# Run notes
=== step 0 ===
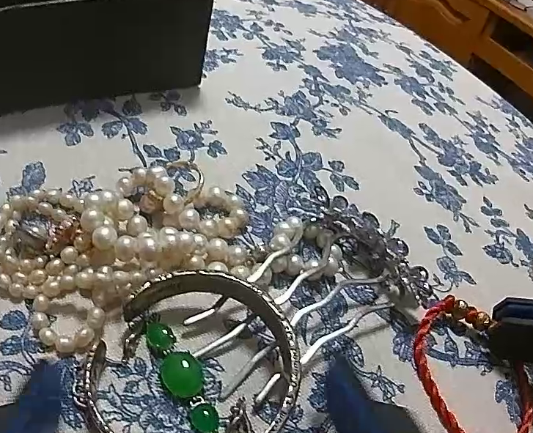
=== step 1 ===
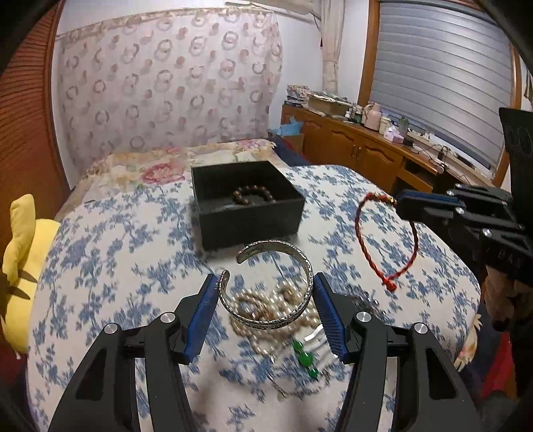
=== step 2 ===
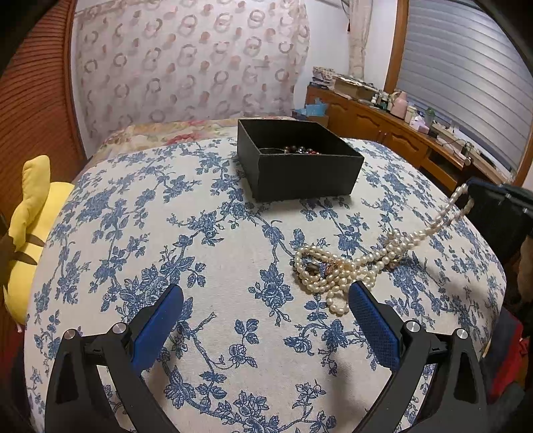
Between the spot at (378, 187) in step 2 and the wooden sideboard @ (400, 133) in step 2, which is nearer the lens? the spot at (378, 187) in step 2
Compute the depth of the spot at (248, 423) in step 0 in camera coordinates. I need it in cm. around 11.8 centimetres
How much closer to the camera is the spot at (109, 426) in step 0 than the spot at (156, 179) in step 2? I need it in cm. 13.1 centimetres
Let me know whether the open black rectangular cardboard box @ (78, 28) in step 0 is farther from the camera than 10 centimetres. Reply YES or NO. YES
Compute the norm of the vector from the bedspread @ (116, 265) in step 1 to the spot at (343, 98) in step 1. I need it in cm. around 226.8 centimetres
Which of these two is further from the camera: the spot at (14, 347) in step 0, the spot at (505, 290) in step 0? the spot at (505, 290) in step 0
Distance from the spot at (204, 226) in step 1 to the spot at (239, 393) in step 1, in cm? around 16.9 centimetres
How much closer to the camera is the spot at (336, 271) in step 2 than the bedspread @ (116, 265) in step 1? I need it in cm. 4.6 centimetres
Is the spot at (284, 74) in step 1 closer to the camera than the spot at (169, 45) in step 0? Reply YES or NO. NO
